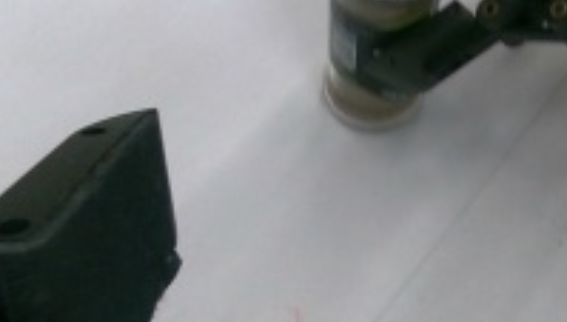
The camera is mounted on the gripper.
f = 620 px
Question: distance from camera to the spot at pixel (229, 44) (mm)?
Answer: It's about 276 millimetres away.

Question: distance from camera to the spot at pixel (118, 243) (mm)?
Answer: It's about 88 millimetres away.

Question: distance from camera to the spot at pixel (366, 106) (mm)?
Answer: It's about 238 millimetres away.

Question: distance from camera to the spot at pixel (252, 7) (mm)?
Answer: It's about 286 millimetres away.

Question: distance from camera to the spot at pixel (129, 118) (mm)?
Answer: It's about 100 millimetres away.

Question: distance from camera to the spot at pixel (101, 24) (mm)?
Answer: It's about 285 millimetres away.

